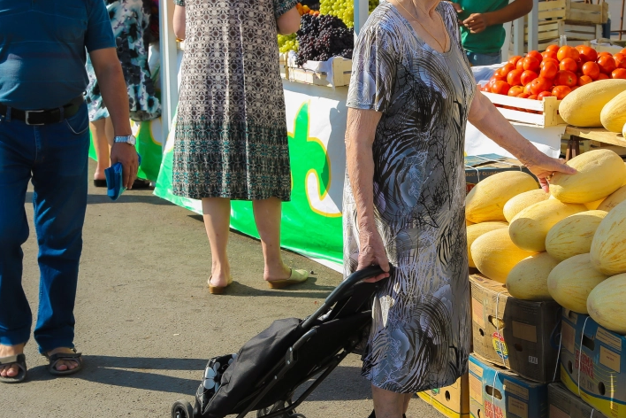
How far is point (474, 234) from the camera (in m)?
4.18
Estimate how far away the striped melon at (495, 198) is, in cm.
428.9
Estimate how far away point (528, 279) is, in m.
3.76
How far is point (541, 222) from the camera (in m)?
3.89
